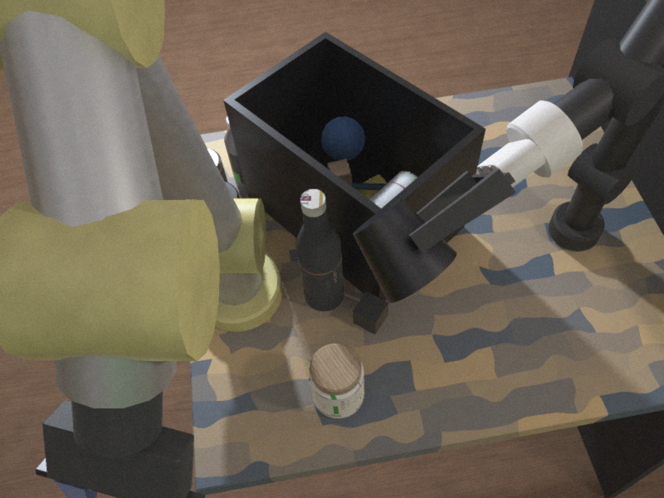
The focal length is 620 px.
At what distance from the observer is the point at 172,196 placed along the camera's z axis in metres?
0.598

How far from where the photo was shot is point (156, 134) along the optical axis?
0.500 m

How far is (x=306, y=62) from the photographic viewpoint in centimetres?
93.0

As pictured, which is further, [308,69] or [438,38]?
[438,38]

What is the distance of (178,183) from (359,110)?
0.473 meters

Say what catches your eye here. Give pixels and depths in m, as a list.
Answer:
- ball (343, 139): 0.919 m
- jar (337, 380): 0.757 m
- bottle (319, 255): 0.800 m
- block (370, 313): 0.873 m

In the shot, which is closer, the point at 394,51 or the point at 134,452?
the point at 134,452

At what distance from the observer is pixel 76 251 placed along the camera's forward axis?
0.334 metres

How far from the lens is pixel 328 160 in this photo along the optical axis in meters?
1.081

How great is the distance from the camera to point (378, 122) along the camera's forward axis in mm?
965

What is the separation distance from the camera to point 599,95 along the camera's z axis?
57.9 cm

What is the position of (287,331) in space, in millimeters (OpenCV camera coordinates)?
(-65, 121, 905)

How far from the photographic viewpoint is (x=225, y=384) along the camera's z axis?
864 mm

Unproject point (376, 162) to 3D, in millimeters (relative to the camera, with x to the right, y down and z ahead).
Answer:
(75, -146, 1045)

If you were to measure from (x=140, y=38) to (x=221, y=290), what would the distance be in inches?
20.32

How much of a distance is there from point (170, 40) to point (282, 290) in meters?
1.657

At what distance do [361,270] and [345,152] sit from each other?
7.19 inches

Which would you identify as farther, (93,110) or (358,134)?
(358,134)
